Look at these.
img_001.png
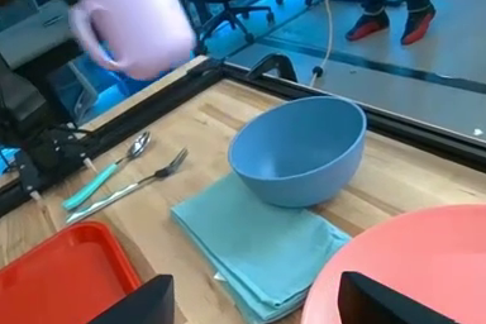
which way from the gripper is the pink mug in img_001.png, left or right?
left
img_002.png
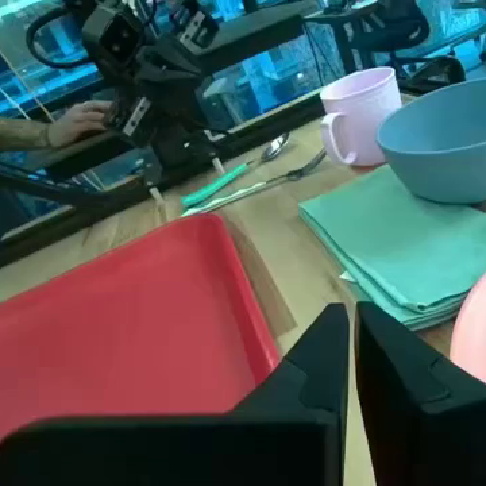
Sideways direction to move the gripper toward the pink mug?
right
